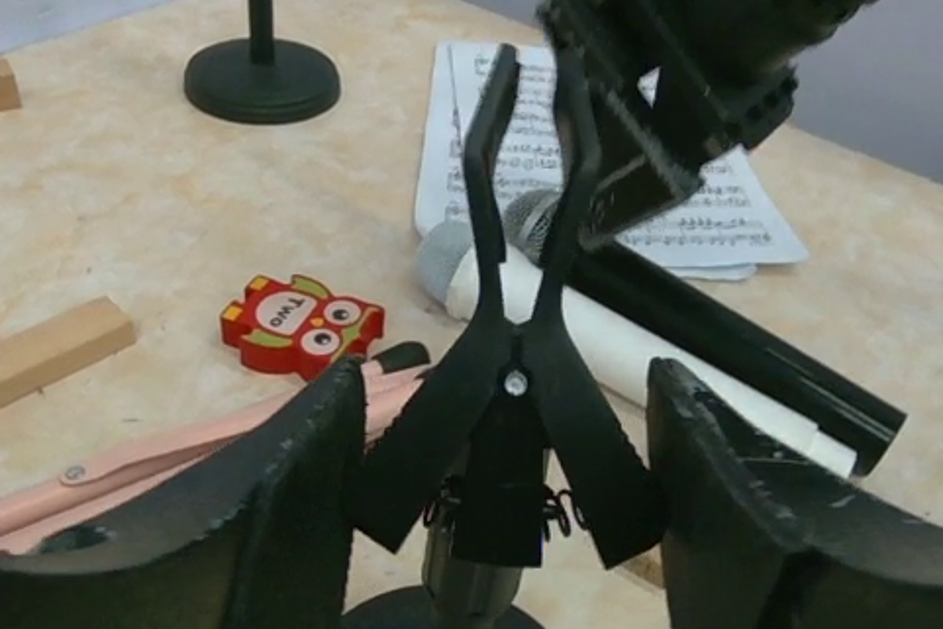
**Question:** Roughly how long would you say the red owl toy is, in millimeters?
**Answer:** around 74 mm

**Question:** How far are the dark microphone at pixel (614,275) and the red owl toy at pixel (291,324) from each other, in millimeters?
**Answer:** around 167 mm

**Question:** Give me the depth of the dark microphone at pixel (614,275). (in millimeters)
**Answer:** around 447 mm

